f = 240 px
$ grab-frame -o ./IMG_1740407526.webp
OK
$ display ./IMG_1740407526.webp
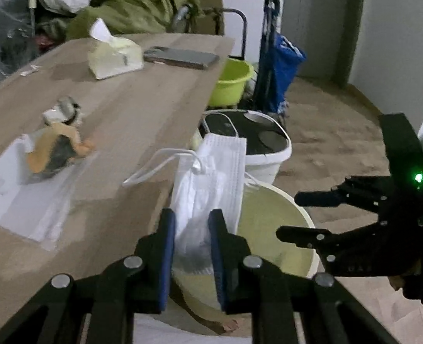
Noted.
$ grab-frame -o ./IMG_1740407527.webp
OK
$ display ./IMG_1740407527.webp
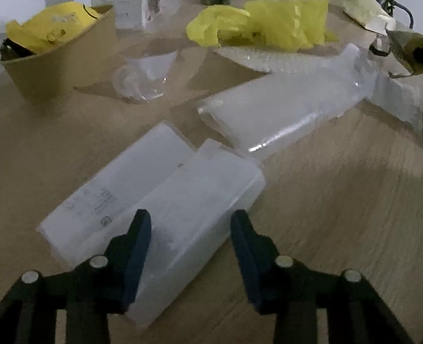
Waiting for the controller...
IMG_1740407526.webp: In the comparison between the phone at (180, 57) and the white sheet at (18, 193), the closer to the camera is the white sheet.
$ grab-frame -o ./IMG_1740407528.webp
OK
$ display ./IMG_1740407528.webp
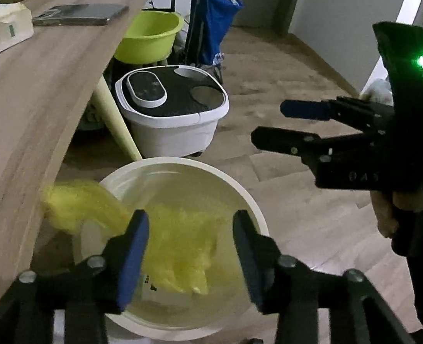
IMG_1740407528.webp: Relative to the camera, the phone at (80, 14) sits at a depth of 25.7 cm.
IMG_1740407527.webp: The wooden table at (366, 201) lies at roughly 15.0 cm from the camera.
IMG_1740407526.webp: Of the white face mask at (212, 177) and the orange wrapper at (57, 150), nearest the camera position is the white face mask.
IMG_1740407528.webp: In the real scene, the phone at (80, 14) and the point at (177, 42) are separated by 122.3 cm, point to point.
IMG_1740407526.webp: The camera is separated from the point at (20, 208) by 17.4 cm.
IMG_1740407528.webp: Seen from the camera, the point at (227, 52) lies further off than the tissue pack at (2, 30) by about 155.4 cm.
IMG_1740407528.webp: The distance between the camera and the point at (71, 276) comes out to 6.6 cm.
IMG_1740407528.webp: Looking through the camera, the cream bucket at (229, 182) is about 31.8 cm away.
